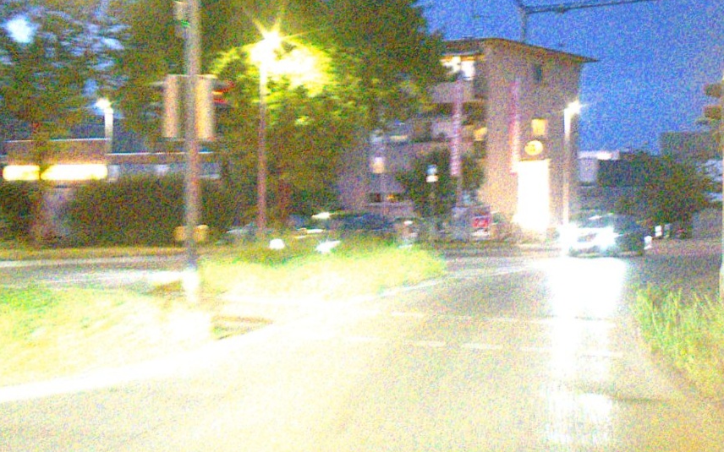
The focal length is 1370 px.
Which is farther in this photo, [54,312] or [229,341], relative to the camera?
[229,341]

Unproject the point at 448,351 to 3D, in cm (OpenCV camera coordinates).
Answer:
(92, 127, 1460)

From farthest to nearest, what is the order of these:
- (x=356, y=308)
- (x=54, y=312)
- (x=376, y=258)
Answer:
(x=376, y=258)
(x=356, y=308)
(x=54, y=312)

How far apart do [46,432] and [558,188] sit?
70058 mm

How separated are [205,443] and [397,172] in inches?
2243

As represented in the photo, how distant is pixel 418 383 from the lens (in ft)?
39.1

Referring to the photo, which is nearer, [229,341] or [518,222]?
[229,341]

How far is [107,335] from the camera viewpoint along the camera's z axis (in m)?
12.1

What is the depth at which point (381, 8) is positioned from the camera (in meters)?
40.4

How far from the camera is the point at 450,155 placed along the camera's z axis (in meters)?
64.8

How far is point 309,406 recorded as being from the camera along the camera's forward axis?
34.0ft

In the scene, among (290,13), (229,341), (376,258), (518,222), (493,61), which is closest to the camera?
(229,341)

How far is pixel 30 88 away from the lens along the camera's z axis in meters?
32.9

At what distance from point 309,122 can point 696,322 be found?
1086 inches

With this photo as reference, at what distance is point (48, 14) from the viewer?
35764 millimetres

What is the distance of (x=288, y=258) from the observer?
21397 millimetres

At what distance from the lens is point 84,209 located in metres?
44.0

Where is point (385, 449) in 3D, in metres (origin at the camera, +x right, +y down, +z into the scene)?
(0.15, 1.35, 8.68)

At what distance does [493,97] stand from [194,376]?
59994mm

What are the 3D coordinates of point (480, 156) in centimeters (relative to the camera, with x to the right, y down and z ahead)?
(617, -345, 7084)

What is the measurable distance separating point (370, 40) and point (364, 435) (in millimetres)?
31855

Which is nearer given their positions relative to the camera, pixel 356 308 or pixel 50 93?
pixel 356 308

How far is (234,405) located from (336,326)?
6.78 meters
